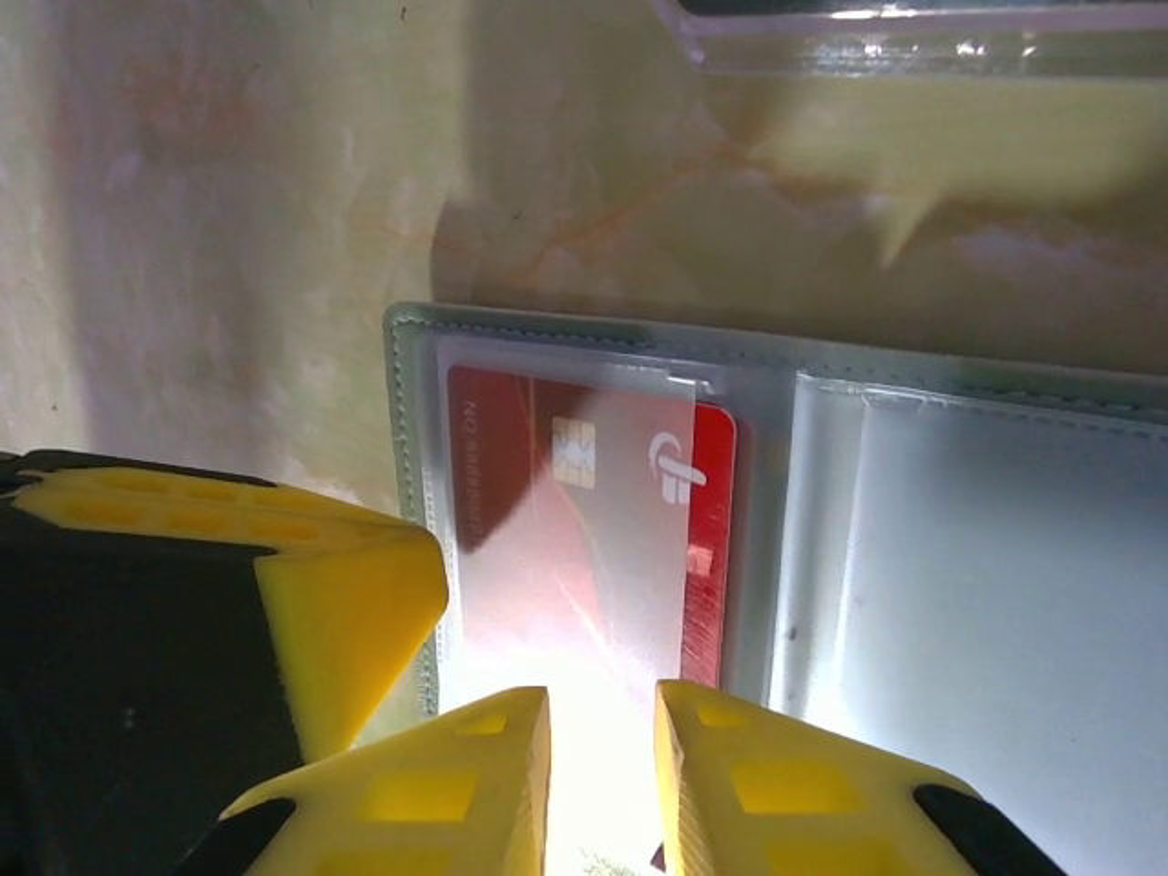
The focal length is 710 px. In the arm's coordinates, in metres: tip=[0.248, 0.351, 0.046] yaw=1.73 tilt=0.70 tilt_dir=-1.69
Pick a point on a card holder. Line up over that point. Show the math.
Card holder: at (946, 579)
Where the gripper would land: (692, 645)
Gap right in the image: about 0.035 m
Gap up in the image: about 0.020 m
Image right, in the arm's axes = (cos(yaw), sin(yaw)) = (cos(1.73), sin(1.73)) = (-0.159, 0.987)
Image up, in the arm's axes = (-sin(yaw), cos(yaw)) = (-0.987, -0.159)
Move = gap right * image right + gap up * image up = 0.035 * (-0.159, 0.987) + 0.020 * (-0.987, -0.159) = (-0.025, 0.031) m
Goal = tip + move = (0.248, 0.351) + (-0.025, 0.031) = (0.223, 0.382) m
Distance to move = sqrt((-0.025)^2 + 0.031^2) = 0.040 m
Lined up before the move (within 0.02 m)? 0.040 >= 0.02, so no
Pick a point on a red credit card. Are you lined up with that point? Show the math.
Red credit card: at (594, 491)
Where the gripper would land: (692, 645)
Gap right in the image: about -0.017 m
Gap up in the image: about 0.021 m
Image right, in the arm's axes = (cos(yaw), sin(yaw)) = (cos(1.73), sin(1.73)) = (-0.159, 0.987)
Image up, in the arm's axes = (-sin(yaw), cos(yaw)) = (-0.987, -0.159)
Move = gap right * image right + gap up * image up = -0.017 * (-0.159, 0.987) + 0.021 * (-0.987, -0.159) = (-0.018, -0.020) m
Goal = tip + move = (0.248, 0.351) + (-0.018, -0.020) = (0.230, 0.331) m
Distance to move = sqrt((-0.018)^2 + (-0.020)^2) = 0.027 m
Lined up (within 0.02 m)? 0.027 >= 0.02, so no
